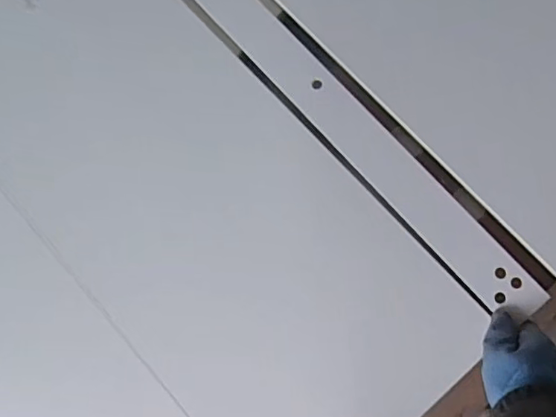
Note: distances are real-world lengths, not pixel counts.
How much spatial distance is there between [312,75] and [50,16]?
328 millimetres

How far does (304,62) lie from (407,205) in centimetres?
19.8

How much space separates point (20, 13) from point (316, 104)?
38.2cm

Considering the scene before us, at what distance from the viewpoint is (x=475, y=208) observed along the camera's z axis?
576 mm

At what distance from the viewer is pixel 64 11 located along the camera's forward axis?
0.73 m

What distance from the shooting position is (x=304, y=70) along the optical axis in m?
0.64

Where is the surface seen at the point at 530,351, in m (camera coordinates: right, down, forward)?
(0.225, 0.127, 0.473)

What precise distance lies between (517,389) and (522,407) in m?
0.03

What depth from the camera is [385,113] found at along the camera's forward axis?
2.014ft

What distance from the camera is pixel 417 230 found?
57.4cm

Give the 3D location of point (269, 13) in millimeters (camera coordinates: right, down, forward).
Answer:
(-5, -220, 668)

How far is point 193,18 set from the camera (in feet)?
2.27

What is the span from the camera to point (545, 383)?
45.0cm

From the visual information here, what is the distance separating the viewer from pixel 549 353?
47.7 centimetres

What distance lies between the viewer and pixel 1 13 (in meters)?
0.75

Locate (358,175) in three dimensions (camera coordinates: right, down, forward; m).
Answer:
(0.088, -0.035, 0.603)
